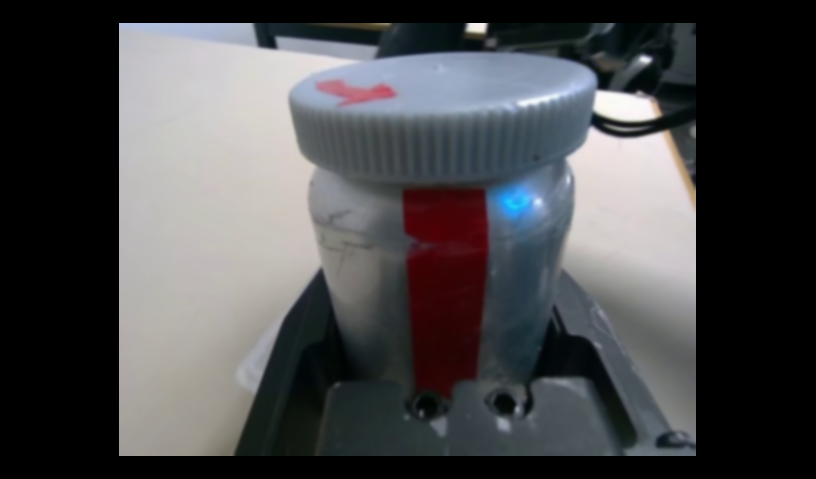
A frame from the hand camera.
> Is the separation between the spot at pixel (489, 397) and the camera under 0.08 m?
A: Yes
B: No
A
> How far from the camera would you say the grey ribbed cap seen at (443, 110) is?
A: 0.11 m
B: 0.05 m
B
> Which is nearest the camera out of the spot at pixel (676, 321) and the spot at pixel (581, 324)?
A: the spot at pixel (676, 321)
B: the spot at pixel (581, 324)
B
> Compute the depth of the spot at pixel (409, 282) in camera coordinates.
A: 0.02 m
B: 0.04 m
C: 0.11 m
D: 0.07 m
D
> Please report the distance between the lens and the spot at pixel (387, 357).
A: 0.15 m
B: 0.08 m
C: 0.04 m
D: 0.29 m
B
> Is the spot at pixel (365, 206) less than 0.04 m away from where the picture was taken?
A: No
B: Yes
A
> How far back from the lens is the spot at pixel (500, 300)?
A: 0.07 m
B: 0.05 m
A
